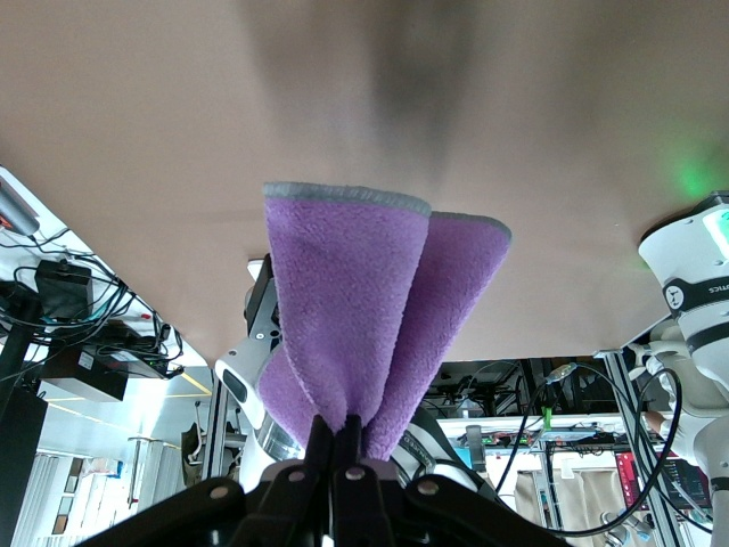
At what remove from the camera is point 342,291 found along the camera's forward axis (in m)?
0.158

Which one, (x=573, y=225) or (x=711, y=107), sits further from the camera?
(x=573, y=225)

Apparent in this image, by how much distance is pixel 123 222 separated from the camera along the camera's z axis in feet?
2.225

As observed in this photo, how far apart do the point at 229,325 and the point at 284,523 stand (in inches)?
39.22

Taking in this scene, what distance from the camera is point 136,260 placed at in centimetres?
77.2

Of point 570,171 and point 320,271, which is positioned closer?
point 320,271

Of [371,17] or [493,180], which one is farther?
[493,180]

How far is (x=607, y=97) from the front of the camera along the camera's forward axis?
50.4 centimetres

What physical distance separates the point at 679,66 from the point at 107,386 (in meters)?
1.400

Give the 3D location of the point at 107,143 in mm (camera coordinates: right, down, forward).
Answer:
(-319, -163, 537)

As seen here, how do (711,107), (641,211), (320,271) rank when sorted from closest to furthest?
(320,271) → (711,107) → (641,211)

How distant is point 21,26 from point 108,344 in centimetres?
86.2

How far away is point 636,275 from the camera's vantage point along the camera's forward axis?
34.99 inches

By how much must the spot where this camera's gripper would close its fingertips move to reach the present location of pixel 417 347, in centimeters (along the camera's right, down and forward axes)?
(3.1, -3.1, 1.3)

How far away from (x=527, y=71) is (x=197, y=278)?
657 millimetres

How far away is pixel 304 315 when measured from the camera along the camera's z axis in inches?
6.22

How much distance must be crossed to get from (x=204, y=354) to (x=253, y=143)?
82.8 cm

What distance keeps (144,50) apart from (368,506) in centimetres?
48.9

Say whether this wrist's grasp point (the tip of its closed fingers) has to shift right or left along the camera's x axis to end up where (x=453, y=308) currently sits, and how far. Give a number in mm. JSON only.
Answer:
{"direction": "right", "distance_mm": 46}

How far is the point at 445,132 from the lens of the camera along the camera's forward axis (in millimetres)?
543

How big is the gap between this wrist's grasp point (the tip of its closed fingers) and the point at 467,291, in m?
0.077

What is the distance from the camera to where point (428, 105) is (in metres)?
0.506

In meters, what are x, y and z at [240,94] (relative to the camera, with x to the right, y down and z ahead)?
(-0.140, -0.200, 0.484)

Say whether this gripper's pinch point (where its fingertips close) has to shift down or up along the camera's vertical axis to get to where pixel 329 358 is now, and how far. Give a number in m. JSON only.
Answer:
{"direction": "up", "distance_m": 0.030}

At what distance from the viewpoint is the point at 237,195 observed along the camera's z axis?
63.1 centimetres

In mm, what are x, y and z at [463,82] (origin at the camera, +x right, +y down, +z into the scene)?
(105, -211, 481)

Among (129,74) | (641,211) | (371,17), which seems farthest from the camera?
(641,211)
